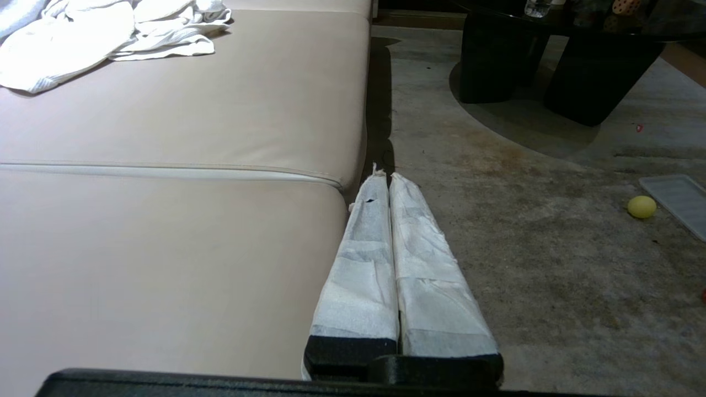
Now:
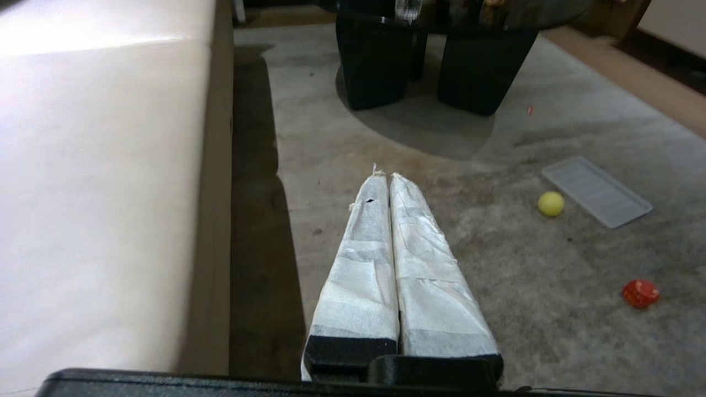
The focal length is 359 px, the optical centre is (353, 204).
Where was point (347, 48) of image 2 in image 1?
[470, 43]
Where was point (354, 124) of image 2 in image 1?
[461, 113]
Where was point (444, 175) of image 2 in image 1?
[538, 166]
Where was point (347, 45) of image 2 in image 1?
[471, 41]
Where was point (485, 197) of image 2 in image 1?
[573, 191]
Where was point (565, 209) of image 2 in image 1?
[656, 216]
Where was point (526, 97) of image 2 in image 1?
[637, 117]
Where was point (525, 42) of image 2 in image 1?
[646, 56]
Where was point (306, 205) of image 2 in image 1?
[410, 165]
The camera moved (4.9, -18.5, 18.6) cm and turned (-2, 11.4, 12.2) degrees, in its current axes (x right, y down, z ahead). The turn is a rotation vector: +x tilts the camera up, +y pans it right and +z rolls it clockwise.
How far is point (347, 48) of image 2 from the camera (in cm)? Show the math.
Same point in image 1: (470, 43)
Lens distortion: small
With the camera's turn undone = (470, 43) rotated by (2, -11.4, -12.2) degrees = (360, 20)
Parallax in y = 20 - 48 = -28 px
Pixels from centre = 20 - 204 = -184 px
Depth = (focal length × move down - pixels from centre × move ahead) / parallax = (359 × (-18.5) - (-184) × 18.6) / (-28) = (-6641.5 - (-3422.4)) / (-28) = -3219.1 / (-28) = 115.0 cm
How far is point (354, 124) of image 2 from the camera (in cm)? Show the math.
Same point in image 1: (461, 113)
Lens distortion: small
With the camera's turn undone = (461, 113) rotated by (2, -11.4, -12.2) degrees = (366, 90)
Parallax in y = 90 - 124 = -34 px
Pixels from centre = 90 - 204 = -114 px
Depth = (focal length × move down - pixels from centre × move ahead) / parallax = (359 × (-18.5) - (-114) × 18.6) / (-34) = (-6641.5 - (-2120.4)) / (-34) = -4521.1 / (-34) = 133.0 cm
